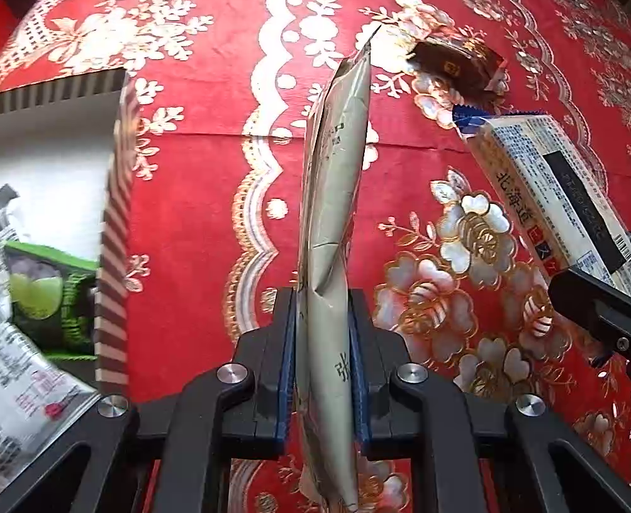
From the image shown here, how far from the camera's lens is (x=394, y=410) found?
7.7 cm

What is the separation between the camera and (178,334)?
184mm

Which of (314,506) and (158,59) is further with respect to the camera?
(158,59)

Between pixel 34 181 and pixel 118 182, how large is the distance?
83 millimetres

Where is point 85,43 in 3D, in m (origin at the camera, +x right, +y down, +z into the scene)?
(-0.196, -0.172, 0.247)

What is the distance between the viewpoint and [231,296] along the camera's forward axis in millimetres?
193

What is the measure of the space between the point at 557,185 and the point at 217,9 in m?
0.289

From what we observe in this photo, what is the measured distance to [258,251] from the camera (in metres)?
0.203

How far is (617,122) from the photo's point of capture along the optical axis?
0.277 metres

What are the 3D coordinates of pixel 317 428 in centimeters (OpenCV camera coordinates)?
(0.0, 4.4, 9.2)

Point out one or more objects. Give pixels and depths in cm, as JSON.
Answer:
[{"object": "striped box", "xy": [116, 201], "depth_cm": 17.4}, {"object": "long beige snack pouch", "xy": [333, 208], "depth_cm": 10.0}]

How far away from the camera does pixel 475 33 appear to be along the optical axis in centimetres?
29.1

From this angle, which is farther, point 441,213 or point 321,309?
point 441,213

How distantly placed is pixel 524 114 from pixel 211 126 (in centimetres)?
18.1

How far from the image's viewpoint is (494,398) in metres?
0.185

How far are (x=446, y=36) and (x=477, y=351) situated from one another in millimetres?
226

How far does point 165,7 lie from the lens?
0.267 metres

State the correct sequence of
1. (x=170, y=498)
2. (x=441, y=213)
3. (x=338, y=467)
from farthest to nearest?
1. (x=441, y=213)
2. (x=338, y=467)
3. (x=170, y=498)
